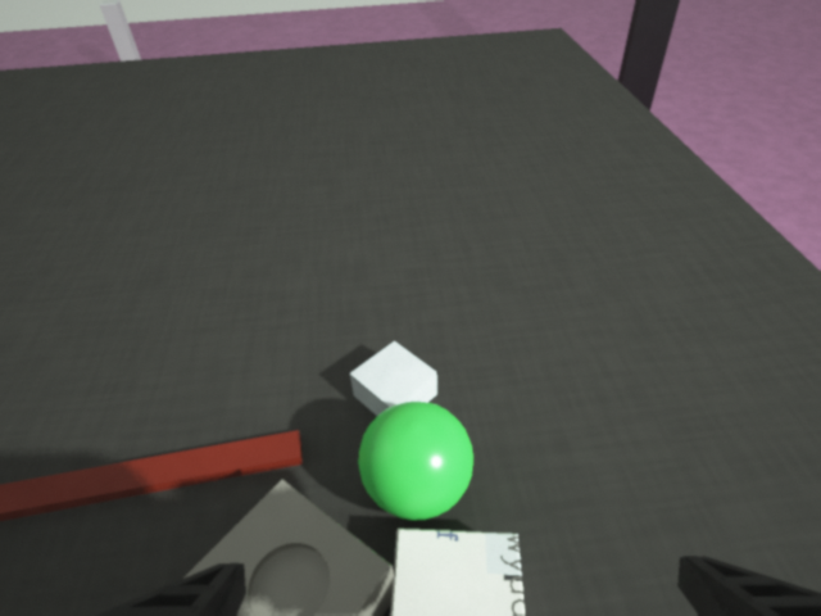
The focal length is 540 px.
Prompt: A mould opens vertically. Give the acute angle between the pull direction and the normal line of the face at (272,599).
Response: 0 deg

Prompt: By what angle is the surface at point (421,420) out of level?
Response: 11 deg

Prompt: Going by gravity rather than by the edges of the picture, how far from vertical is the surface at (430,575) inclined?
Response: 90 deg

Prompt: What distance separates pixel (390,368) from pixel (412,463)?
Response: 7 centimeters

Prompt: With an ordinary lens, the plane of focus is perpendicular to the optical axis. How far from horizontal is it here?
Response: 47 deg

